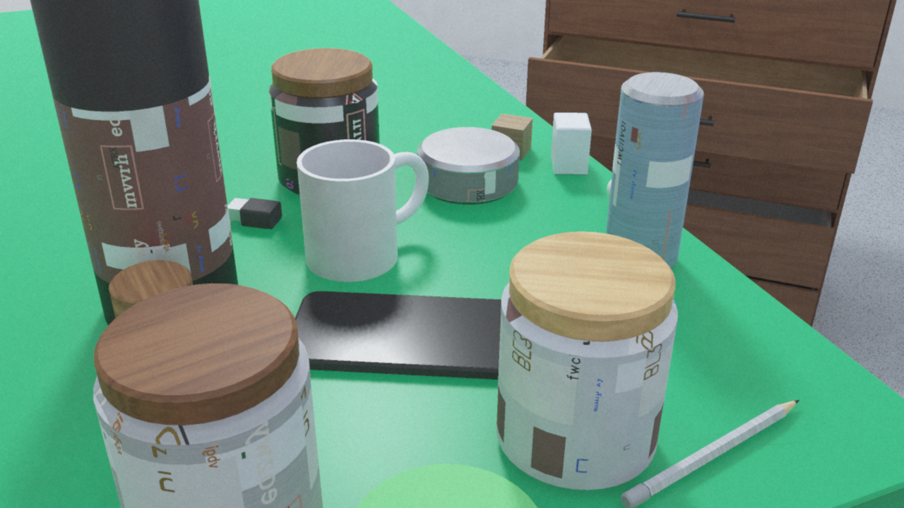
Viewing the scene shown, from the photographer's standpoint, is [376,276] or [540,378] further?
[376,276]

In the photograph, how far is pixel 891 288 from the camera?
2360mm

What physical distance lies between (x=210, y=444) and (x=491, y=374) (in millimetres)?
221

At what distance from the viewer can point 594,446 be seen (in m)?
0.44

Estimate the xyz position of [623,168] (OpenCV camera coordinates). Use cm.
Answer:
(11.6, -5.8, 60.6)

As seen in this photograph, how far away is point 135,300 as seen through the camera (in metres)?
0.50

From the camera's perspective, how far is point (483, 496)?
0.45 metres

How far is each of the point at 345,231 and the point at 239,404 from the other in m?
0.27

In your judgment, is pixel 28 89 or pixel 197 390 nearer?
pixel 197 390

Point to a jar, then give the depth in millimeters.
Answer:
(584, 358), 413 millimeters

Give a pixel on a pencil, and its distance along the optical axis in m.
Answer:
(704, 456), 0.473 m

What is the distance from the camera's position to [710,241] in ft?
6.81

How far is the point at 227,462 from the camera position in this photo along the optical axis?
0.35m

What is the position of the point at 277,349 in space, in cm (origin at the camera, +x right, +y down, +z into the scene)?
(-7.0, 3.9, 36.4)

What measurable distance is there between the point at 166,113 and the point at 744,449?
36.7 centimetres

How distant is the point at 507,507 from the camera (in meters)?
0.45

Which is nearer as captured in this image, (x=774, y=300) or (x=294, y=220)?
(x=774, y=300)

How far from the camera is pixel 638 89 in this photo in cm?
58.1

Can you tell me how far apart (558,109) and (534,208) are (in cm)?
126.2
